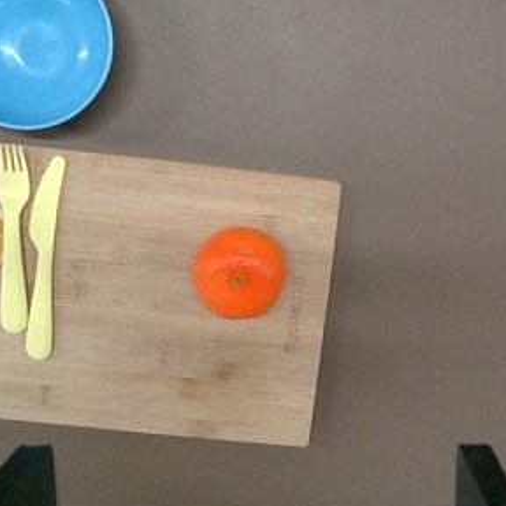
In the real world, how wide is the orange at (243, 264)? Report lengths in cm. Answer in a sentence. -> To fit around the orange at (243, 264), the fingers should spread 7.1 cm.
